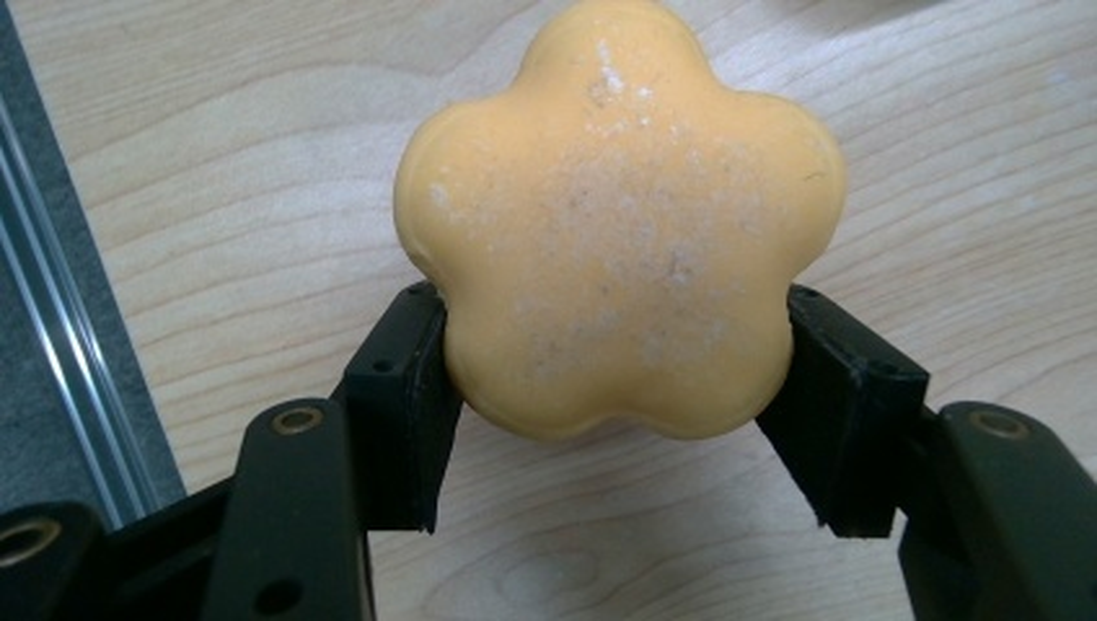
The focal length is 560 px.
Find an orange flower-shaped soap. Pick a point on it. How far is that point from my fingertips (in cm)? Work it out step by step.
Where the fingertips would meet: at (599, 342), depth ≈ 11.2 cm
Orange flower-shaped soap: at (622, 192), depth ≈ 7.5 cm
Forward = object depth - fingertip depth = 7.5 - 11.2 = -3.7 cm
Right of the fingertips ≈ -0.1 cm
Down from the fingertips ≈ -2.2 cm
Total distance = √(forward² + right² + down²) = √((-3.7)² + (-0.1)² + (-2.2)²) = 4.3 cm
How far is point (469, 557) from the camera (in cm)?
13.3
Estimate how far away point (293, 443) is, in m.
0.065
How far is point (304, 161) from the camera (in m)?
0.128
